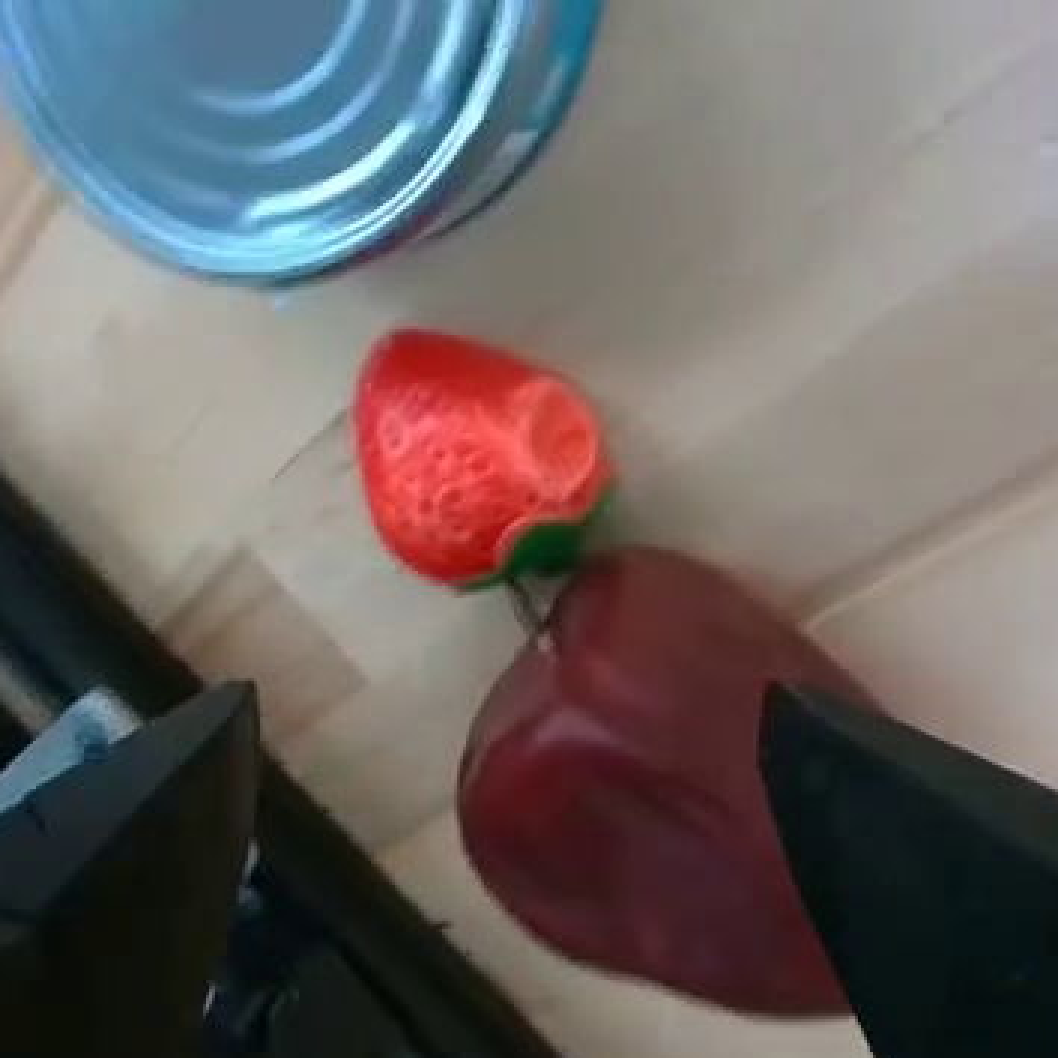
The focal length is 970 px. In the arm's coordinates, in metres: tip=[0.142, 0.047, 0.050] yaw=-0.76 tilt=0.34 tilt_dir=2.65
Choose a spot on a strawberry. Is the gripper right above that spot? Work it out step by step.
Strawberry: at (473, 428)
Where the gripper would land: (606, 512)
Offset right in the image: about -0.021 m
Offset up in the image: about 0.015 m
Image right, in the arm's axes = (cos(yaw), sin(yaw)) = (cos(-0.76), sin(-0.76)) = (0.725, -0.689)
Image up, in the arm's axes = (-sin(yaw), cos(yaw)) = (0.689, 0.725)
Move = offset right * image right + offset up * image up = -0.021 * (0.725, -0.689) + 0.015 * (0.689, 0.725) = (-0.005, 0.025) m
Target = tip + move = (0.142, 0.047) + (-0.005, 0.025) = (0.137, 0.072) m
Length of the move = sqrt((-0.005)^2 + 0.025^2) = 0.025 m
Lined up (within 0.02 m)? 0.025 >= 0.02, so no
